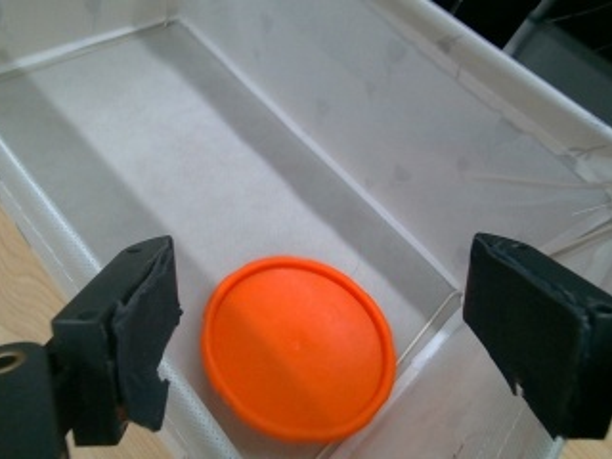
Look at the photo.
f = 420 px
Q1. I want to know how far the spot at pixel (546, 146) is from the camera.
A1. 0.283 metres

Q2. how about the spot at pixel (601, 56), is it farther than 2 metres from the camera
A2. no

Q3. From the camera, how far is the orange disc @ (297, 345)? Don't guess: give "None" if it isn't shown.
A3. 0.297 metres

